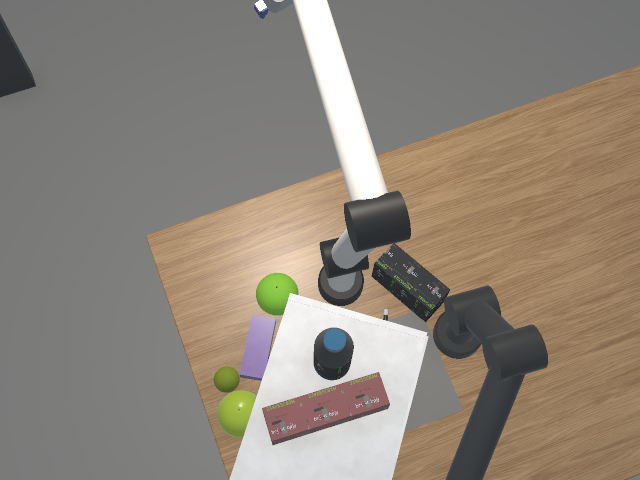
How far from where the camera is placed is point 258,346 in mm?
1600

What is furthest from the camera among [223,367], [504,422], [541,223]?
[541,223]

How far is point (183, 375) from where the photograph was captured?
2362mm

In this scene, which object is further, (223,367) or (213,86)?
(213,86)

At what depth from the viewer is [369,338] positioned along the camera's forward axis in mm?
1293

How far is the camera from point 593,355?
1630 mm

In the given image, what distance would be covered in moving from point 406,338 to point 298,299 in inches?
6.88

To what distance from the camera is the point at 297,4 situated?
1.310 m

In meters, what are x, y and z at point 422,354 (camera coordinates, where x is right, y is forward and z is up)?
(0.154, 1.285, -0.172)

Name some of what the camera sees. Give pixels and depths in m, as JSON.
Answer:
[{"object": "ball", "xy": [226, 379], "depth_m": 1.553}, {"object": "bottle", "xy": [333, 353], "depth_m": 1.171}]

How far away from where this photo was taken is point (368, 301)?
1662mm

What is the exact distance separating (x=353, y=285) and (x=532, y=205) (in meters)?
0.416

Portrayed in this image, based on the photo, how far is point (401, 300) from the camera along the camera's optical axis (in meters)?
1.654

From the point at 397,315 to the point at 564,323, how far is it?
1.059 ft

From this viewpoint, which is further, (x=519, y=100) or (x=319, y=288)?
(x=519, y=100)

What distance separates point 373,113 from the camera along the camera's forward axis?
2.682 m

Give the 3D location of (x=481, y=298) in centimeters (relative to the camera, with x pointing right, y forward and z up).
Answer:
(27.6, 146.2, -10.0)

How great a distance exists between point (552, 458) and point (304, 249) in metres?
0.608
